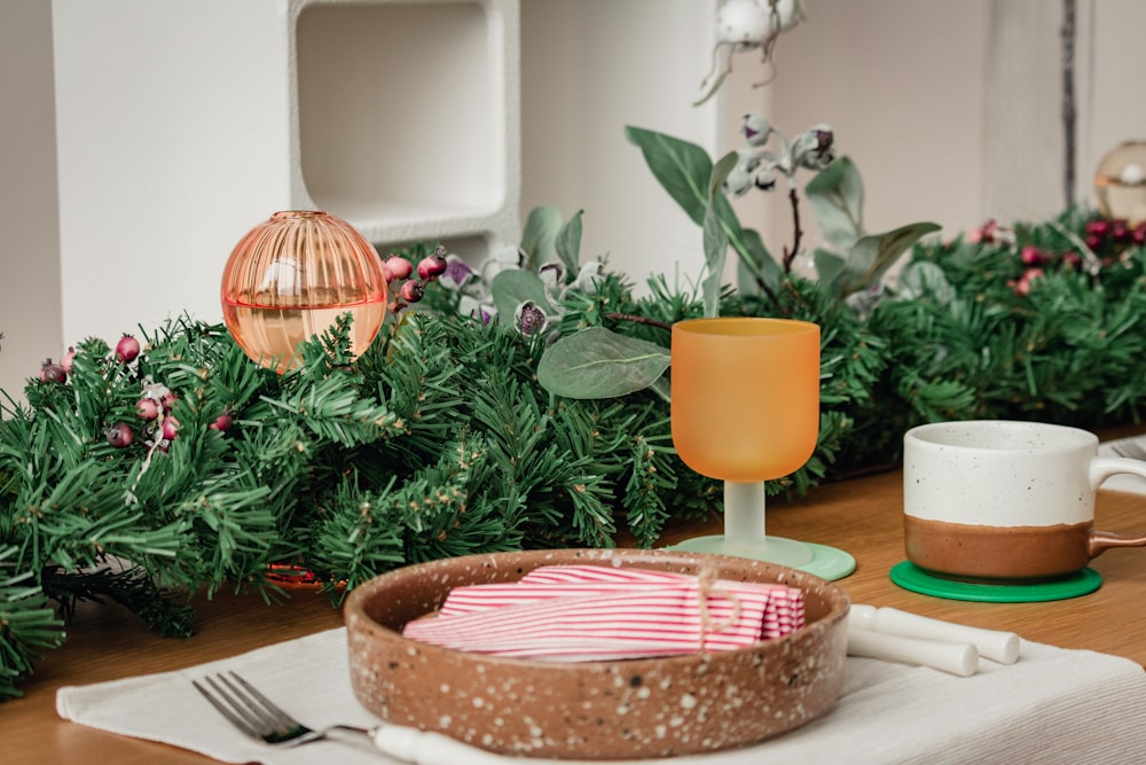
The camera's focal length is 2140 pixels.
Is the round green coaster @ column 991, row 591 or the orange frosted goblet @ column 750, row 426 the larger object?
the orange frosted goblet
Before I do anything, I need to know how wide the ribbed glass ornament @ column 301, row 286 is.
roughly 0.088 meters
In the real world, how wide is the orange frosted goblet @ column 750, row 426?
roughly 0.079 meters
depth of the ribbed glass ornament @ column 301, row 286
roughly 1.134 meters
